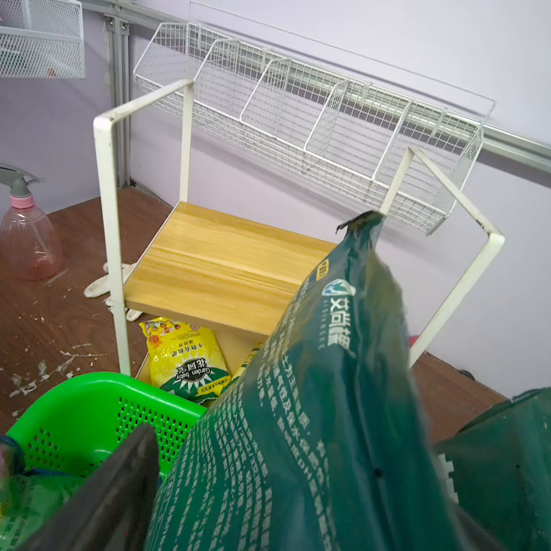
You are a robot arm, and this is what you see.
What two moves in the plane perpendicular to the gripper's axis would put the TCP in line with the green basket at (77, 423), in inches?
left: 7.9 inches, then down: 8.1 inches
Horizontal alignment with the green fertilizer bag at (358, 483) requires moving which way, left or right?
right
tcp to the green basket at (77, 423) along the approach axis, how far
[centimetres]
16.7 centimetres
